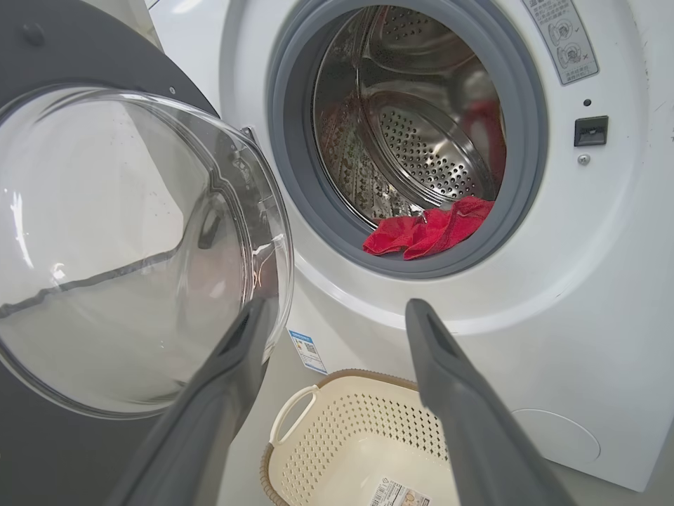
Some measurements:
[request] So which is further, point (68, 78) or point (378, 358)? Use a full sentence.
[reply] Comparing how far point (68, 78) and point (378, 358) are from the camera, the farther is point (378, 358).
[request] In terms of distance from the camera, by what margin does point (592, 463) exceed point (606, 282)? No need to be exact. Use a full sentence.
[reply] How much farther point (592, 463) is than point (606, 282) from the camera: 12cm.
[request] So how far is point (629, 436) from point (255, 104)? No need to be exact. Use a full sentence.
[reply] Between point (629, 436) and point (255, 104), the distance is 58cm.
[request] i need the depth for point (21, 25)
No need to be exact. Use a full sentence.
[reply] The distance from the camera to point (21, 25) is 22cm.
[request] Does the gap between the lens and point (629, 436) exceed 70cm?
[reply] no
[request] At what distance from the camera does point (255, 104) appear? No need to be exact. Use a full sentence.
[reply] In camera coordinates, point (255, 104) has a depth of 45cm.
